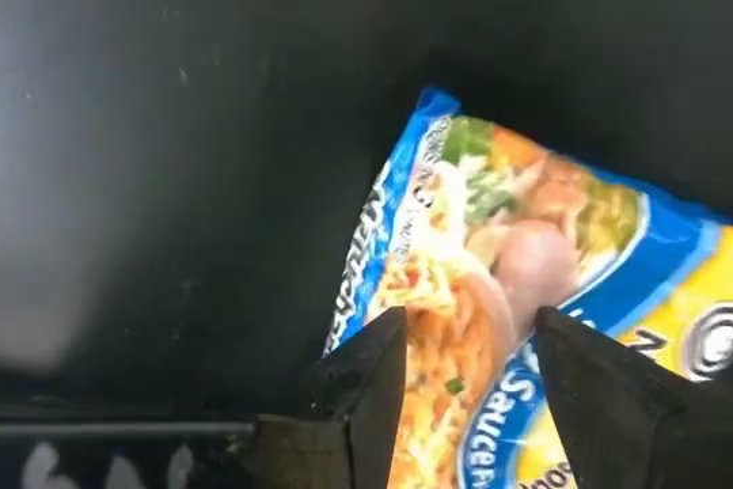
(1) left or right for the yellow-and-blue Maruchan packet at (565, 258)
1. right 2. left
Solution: 1
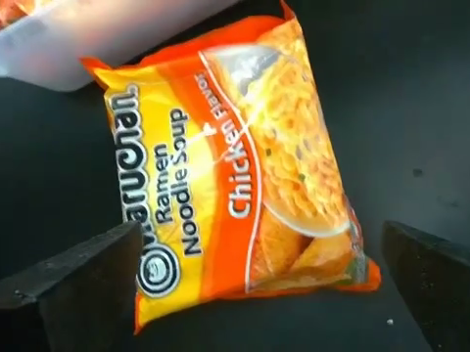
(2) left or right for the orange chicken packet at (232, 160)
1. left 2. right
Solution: 1
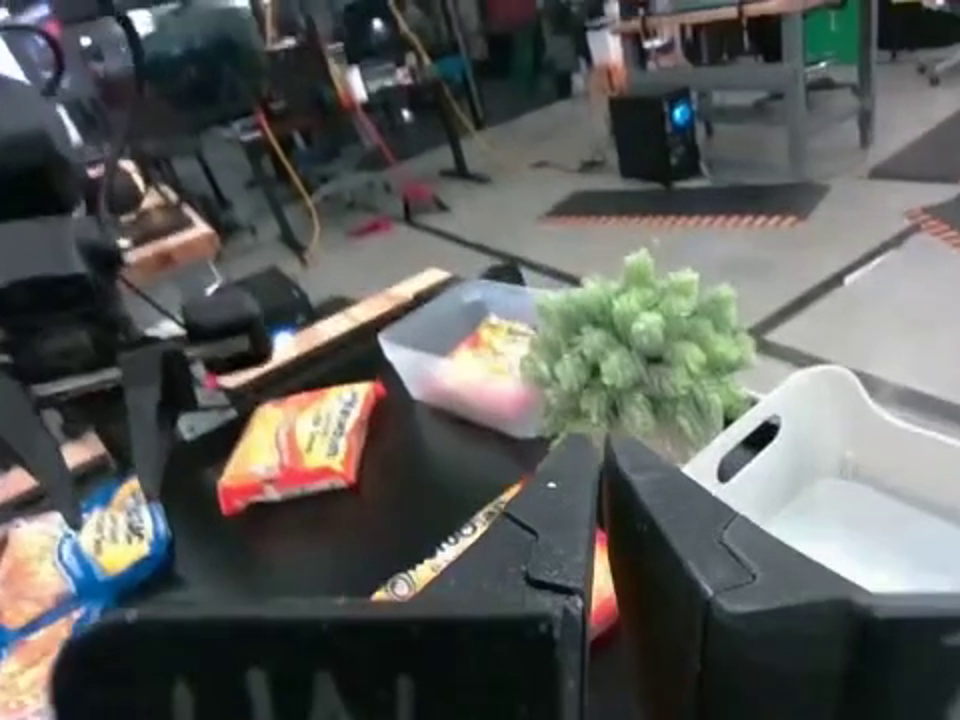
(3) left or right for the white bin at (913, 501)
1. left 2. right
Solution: 2
